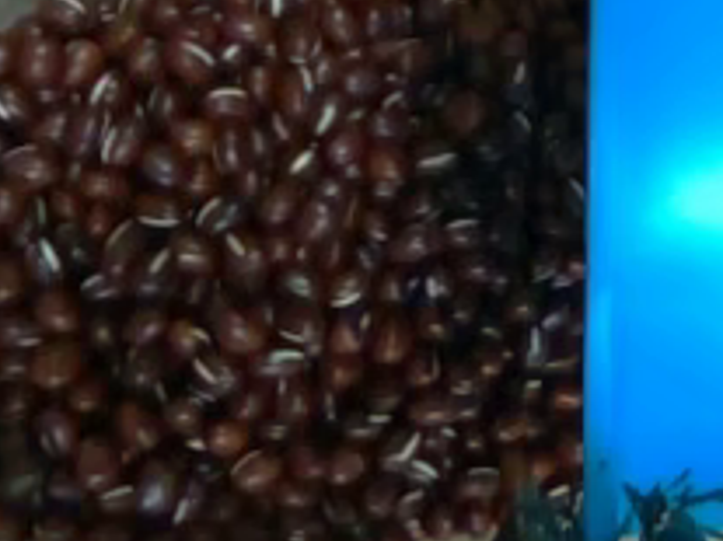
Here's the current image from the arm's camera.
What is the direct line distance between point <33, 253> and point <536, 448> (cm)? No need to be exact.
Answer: 8
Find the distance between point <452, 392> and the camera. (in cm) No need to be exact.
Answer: 18
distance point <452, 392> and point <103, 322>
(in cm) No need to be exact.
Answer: 5
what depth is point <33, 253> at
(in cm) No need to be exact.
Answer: 17
